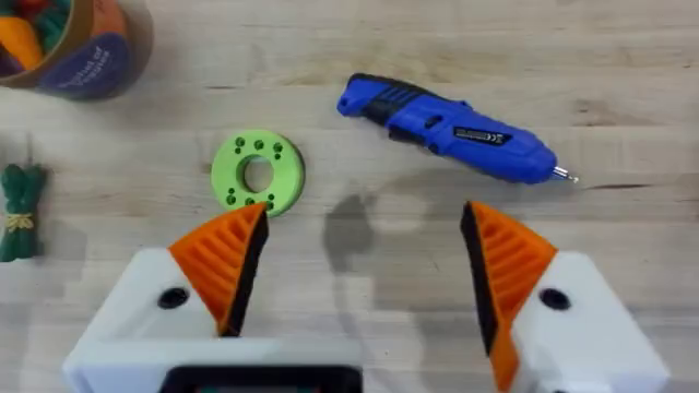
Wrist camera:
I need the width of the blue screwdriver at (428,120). About 48mm across.
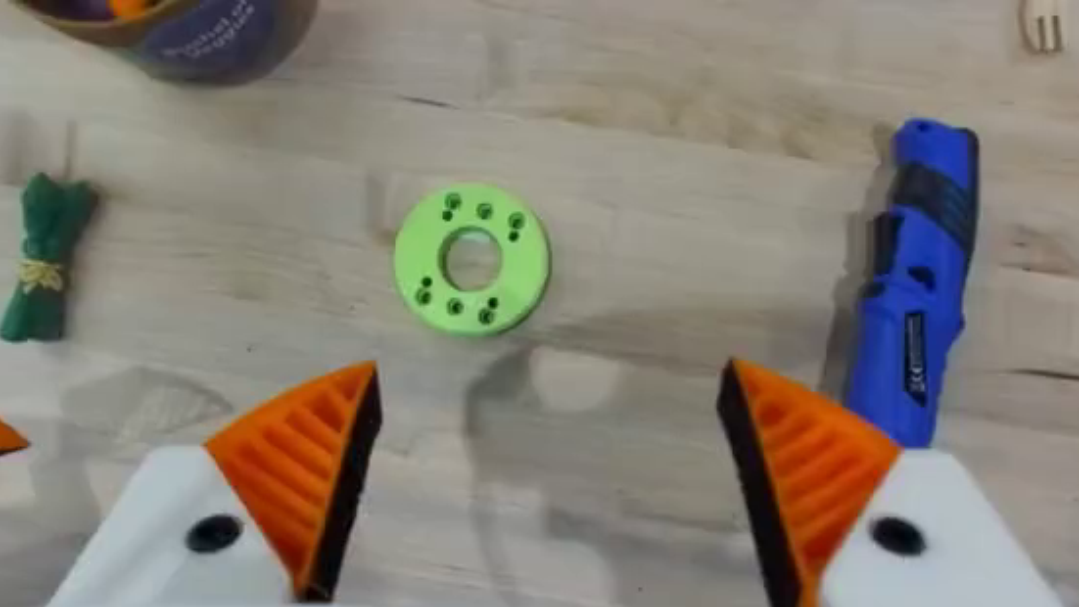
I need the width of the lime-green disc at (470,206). About 89mm across.
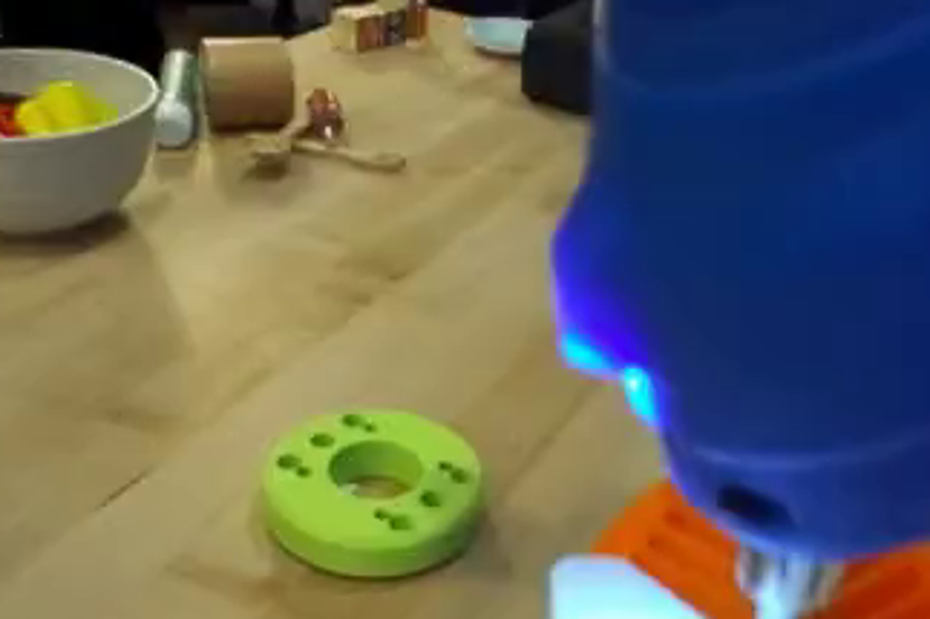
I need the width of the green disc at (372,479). About 83mm across.
